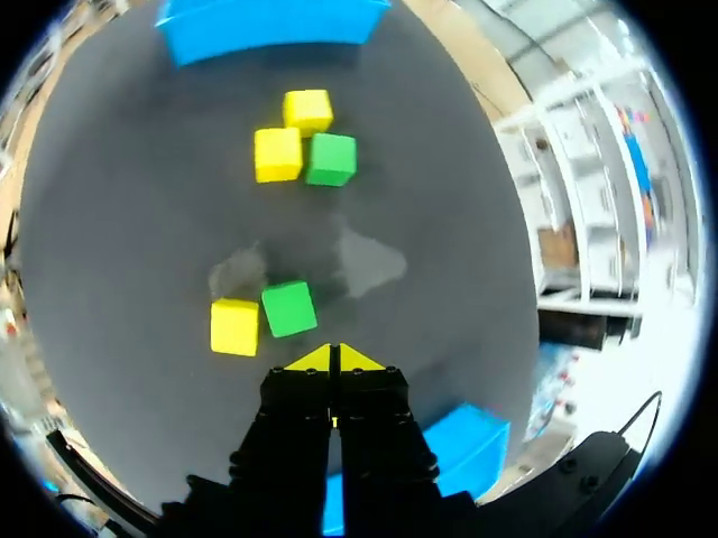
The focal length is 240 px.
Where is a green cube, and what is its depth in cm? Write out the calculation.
Position in the image: (290, 309)
Endpoints: (282, 283), (295, 333)
Apparent size = √((295 − 282)² + (333 − 283)²) = 52 px
Real size ≈ 3.2 cm
Depth = focal length × real size ÷ apparent size = 240 × 3.2 ÷ 52 = 14.8 cm
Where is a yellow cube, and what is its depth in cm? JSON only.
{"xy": [235, 325], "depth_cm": 13.3}
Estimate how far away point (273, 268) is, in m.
0.167
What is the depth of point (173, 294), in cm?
14.7
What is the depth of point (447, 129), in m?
0.211
